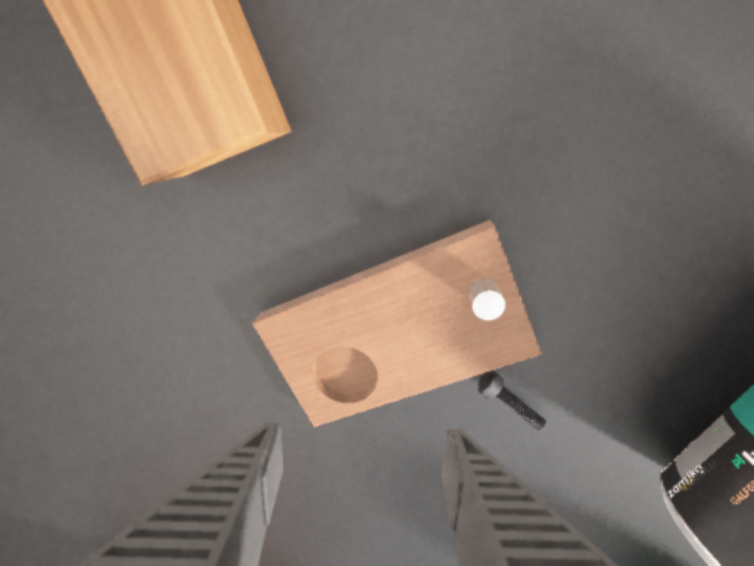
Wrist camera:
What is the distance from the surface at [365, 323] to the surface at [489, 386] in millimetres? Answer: 58 mm
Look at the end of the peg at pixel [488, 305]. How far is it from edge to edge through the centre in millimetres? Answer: 11 mm
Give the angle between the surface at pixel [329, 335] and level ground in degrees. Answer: 0 deg
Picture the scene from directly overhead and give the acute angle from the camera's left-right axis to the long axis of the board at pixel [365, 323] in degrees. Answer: 25 deg
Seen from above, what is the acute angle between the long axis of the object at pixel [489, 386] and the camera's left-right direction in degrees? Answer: 39 deg
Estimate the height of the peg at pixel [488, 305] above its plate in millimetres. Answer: 13 mm
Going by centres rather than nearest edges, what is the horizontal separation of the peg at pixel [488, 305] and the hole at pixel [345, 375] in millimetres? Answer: 69 mm
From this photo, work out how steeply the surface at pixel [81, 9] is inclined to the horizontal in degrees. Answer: 0 deg
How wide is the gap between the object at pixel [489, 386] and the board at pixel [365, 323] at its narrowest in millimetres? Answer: 5 mm
